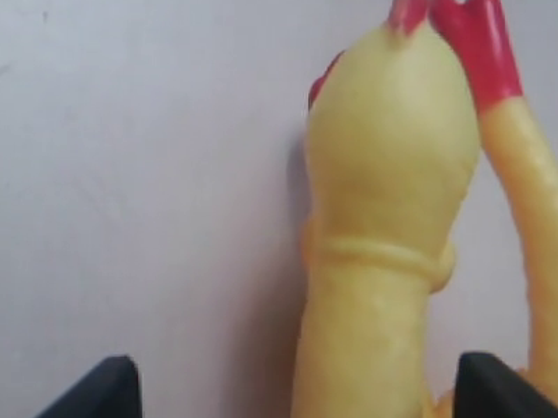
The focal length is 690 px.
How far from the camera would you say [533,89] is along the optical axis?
28.6cm

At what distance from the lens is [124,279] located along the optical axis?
0.596ft

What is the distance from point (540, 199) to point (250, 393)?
3.62 inches

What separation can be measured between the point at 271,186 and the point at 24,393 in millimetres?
91

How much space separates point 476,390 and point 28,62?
0.474 feet

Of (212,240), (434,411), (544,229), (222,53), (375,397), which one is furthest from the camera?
(222,53)

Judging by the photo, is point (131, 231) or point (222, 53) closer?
point (131, 231)

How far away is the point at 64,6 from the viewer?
0.198 metres

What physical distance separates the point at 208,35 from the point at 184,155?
1.68 inches

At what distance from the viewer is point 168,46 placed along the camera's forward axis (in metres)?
0.210

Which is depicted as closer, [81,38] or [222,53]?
[81,38]

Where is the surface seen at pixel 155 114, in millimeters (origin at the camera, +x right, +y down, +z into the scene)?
(-36, -27, 201)

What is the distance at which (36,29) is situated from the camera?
7.55 inches

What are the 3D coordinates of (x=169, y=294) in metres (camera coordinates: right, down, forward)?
(-0.030, 0.023, 0.186)

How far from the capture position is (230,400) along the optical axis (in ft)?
0.606

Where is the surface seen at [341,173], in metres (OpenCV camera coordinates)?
(0.012, -0.007, 0.137)

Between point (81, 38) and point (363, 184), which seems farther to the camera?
point (81, 38)

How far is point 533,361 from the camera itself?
144 mm

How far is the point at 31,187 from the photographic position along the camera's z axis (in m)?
0.178

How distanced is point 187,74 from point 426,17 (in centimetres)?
8.6

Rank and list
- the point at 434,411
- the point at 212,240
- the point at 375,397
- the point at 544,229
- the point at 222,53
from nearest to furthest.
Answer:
1. the point at 375,397
2. the point at 544,229
3. the point at 434,411
4. the point at 212,240
5. the point at 222,53

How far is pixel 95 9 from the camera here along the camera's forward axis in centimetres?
20.2

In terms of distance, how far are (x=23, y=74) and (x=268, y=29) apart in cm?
8.1
